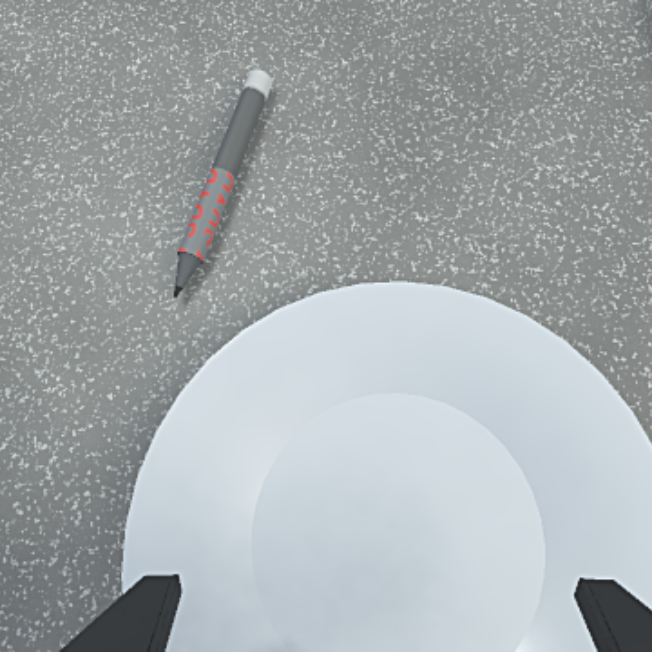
Q: What is the two-direction offset between the gripper axis and the pen at column 221, row 178 (mm)? Return JSON. Positive means left and down.
A: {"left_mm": 51, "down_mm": -59}
Q: how far till the fingertips are even with the pen at column 221, row 178
Give it in mm. Return JSON.
A: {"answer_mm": 123}
Q: Sideways distance, fingertips to the plate at column 401, row 484 (mm)? Return JSON. Use signs: + is left.
A: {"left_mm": -10}
Q: Left/right offset of the point at column 149, row 431 with respect to the end effector (mm)? Return JSON. Count left as positive.
A: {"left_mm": 71}
Q: Along the tool's pointing axis, how far past the tip is the plate at column 401, row 484 (mm)? Return JSON.
A: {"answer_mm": 46}
Q: what's the forward distance to the point at column 149, row 431 from the fingertips along the tool axis
Give it in mm. Return JSON.
A: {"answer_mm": 64}
